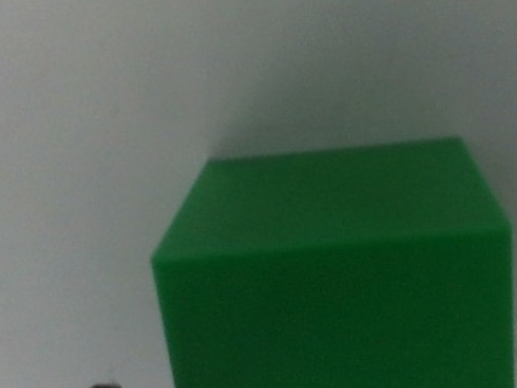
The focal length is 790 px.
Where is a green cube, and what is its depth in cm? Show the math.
Position in the image: (332, 259)
Opposite edges: (171, 359), (511, 329)
Apparent size = √((511 - 171)² + (359 - 329)²) = 341 px
Physical size ≈ 4.7 cm
Distance = focal length × physical size / apparent size = 790 × 4.7 / 341 = 10.9 cm
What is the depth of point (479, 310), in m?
0.11
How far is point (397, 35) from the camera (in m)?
0.14
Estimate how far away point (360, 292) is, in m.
0.11
